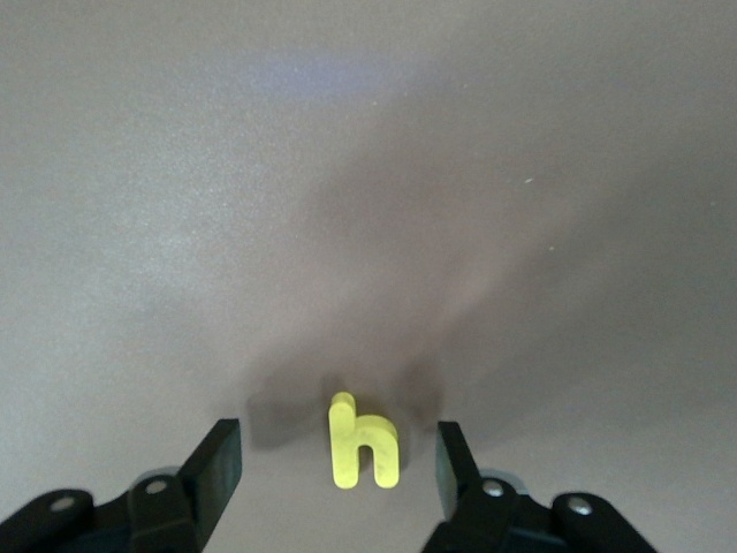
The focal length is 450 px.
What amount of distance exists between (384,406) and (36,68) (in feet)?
0.511

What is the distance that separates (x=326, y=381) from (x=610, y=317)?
0.098 meters

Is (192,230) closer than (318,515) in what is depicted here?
Yes

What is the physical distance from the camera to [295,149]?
0.139 meters

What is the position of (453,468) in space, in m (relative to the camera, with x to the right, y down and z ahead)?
(0.023, 0.053, 0.123)

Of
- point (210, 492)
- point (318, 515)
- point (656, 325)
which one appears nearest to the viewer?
point (210, 492)

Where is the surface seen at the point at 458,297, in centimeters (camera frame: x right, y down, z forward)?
(2.9, 0.6, 14.7)

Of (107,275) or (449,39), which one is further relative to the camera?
(107,275)

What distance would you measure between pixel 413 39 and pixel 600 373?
12.3 centimetres

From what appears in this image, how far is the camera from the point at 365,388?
156mm

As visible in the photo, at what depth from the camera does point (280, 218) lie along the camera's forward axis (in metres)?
0.144

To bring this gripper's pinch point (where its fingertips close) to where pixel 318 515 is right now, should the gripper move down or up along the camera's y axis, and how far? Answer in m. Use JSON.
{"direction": "down", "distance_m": 0.030}

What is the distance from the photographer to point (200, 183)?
143 millimetres

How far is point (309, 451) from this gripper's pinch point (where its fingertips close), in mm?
12

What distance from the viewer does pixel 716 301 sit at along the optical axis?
143mm

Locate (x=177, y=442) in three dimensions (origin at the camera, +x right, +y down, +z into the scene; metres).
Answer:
(-0.072, 0.061, 0.164)

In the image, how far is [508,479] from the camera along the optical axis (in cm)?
16.0

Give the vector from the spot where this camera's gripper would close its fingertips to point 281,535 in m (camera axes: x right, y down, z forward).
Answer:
(-0.024, 0.039, 0.007)

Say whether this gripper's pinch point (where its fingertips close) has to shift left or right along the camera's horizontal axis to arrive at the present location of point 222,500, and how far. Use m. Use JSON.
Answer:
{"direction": "left", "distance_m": 0.035}

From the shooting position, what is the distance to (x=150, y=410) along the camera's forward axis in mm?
162

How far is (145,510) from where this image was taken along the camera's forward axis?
4.04 inches

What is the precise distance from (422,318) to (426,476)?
60 mm

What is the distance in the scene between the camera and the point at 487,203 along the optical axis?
140 millimetres

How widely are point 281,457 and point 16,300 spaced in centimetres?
10.9

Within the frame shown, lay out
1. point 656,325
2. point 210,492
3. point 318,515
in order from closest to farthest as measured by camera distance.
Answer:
point 210,492, point 656,325, point 318,515

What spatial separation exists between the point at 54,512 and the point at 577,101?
172 mm
